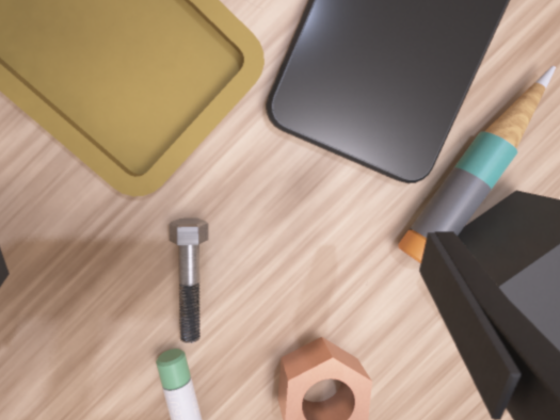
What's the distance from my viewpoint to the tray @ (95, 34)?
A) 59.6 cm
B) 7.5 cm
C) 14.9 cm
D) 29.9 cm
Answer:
C
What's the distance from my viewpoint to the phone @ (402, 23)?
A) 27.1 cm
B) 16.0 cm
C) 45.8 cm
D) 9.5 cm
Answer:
B
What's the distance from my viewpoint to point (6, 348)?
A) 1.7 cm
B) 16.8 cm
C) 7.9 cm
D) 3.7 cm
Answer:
B
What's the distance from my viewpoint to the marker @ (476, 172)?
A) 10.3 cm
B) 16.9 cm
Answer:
B
